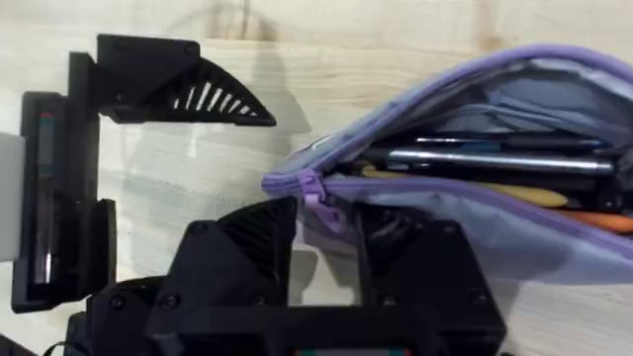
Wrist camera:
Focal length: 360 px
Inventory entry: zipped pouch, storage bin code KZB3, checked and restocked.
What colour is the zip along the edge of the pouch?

Purple

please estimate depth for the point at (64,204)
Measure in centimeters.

17.1 cm

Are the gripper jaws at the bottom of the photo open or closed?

Partly open

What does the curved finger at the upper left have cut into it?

It has a row of narrow slanted slots cut into it.

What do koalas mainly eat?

Koalas mainly eat eucalyptus leaves.

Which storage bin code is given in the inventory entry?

The storage bin code is KZB3.

